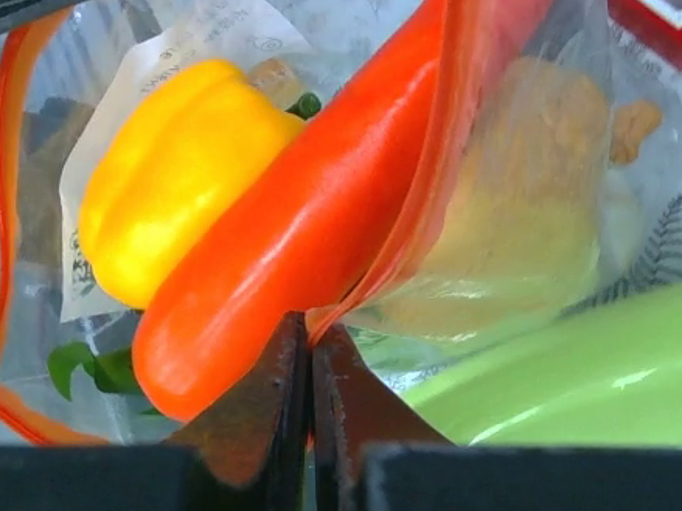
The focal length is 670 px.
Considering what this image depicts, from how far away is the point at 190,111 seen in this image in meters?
0.20

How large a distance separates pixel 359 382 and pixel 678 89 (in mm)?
332

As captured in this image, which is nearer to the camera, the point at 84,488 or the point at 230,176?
the point at 84,488

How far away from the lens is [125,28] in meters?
0.21

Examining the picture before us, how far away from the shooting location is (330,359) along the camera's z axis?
11.0cm

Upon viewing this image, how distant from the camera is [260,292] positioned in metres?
0.17

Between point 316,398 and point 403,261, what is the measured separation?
0.04m

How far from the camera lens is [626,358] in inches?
13.21

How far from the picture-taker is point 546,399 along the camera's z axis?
0.35 m

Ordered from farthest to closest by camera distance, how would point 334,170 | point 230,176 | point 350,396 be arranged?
1. point 230,176
2. point 334,170
3. point 350,396

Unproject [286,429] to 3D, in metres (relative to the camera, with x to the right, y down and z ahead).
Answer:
(-0.007, 0.021, 0.083)

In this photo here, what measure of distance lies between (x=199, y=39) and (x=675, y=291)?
0.24 m

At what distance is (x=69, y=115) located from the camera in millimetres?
206

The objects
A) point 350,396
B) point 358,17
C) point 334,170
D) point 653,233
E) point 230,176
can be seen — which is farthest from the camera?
point 358,17

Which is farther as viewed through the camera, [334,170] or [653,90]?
[653,90]

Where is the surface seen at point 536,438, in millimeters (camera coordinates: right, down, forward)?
(100, 94, 350)

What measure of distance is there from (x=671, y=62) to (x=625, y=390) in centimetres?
17.4

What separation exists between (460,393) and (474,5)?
0.23 m

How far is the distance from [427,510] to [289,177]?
0.14 meters

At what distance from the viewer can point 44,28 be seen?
7.52 inches

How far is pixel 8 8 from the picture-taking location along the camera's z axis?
165 millimetres

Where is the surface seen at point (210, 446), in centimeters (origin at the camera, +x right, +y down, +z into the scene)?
(-1.5, 2.1, 7.5)

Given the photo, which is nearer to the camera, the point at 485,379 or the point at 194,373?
the point at 194,373
